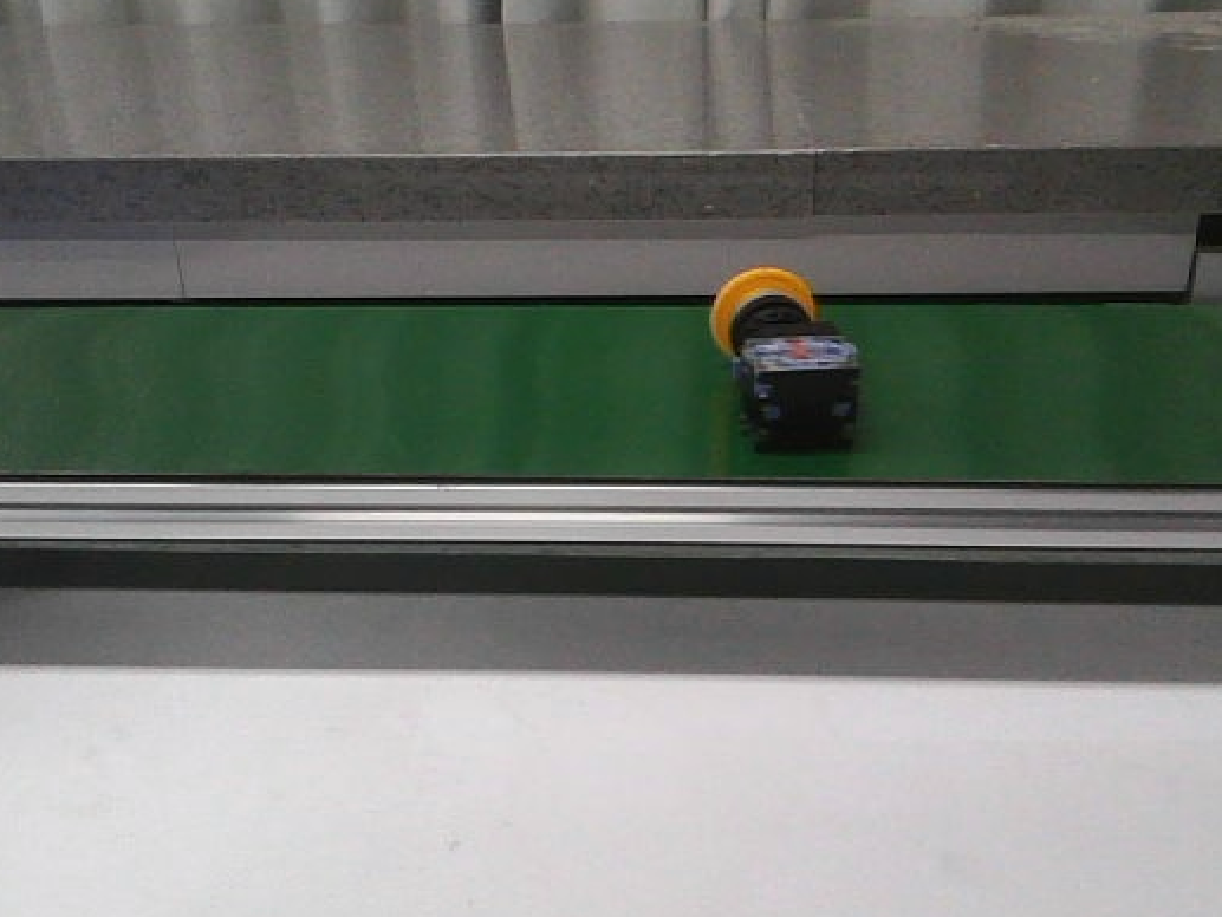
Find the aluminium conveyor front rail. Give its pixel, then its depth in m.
(256, 516), 0.369 m
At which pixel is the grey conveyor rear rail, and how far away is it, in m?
(1218, 256), 0.672 m
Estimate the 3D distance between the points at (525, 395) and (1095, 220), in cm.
40.9
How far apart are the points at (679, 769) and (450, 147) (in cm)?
42.0
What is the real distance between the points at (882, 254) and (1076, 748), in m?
0.39
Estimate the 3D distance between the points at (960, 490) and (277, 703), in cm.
22.2
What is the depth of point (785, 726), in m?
0.35
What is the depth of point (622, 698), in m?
0.37
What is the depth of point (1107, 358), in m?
0.43
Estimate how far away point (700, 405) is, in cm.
40.3
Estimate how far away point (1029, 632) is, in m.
0.39
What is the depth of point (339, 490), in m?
0.36
